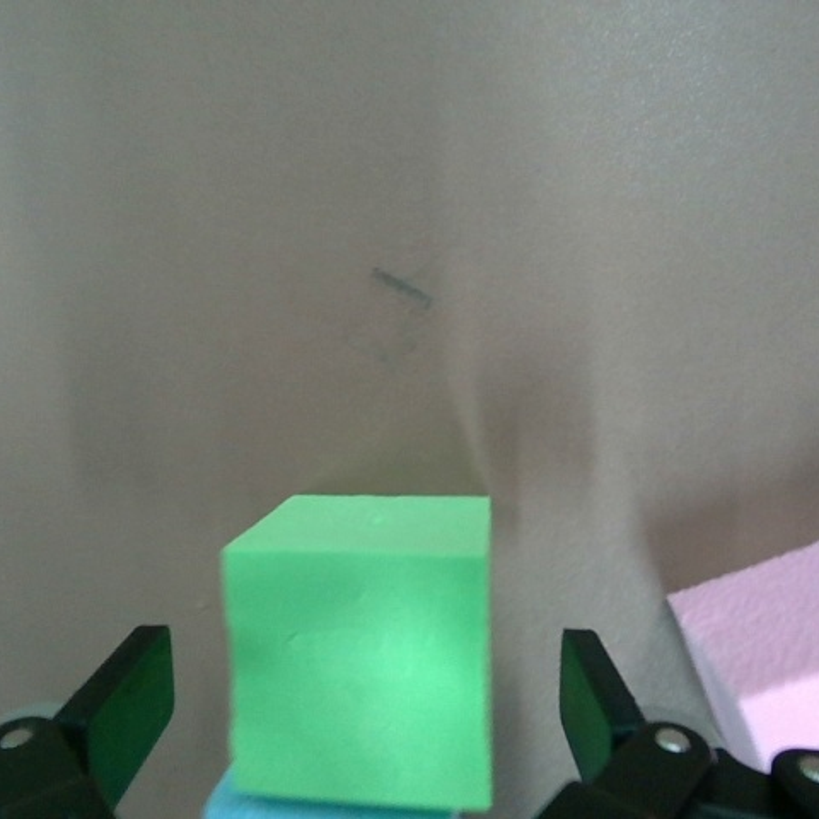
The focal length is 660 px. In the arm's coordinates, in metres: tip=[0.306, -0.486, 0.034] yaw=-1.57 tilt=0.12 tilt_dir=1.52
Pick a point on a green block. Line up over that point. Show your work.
Green block: pixel (360, 649)
Where the gripper would land: (366, 666)
Error right in the picture ≈ 0.002 m
Error up in the picture ≈ 0.011 m
Picture right, in the arm's axes = (cos(yaw), sin(yaw)) = (cos(-1.57), sin(-1.57)) = (0.001, -1.000)
Picture up, in the arm's axes = (-sin(yaw), cos(yaw)) = (1.000, 0.001)
Move = error right · picture right + error up · picture up = 0.002 · (0.001, -1.000) + 0.011 · (1.000, 0.001) = (0.011, -0.002) m
Target = tip + move = (0.306, -0.486) + (0.011, -0.002) = (0.317, -0.488) m
Length of the move = √(0.011² + (-0.002)²) = 0.011 m
Lined up before the move (within 0.02 m)? 0.011 < 0.02, so yes
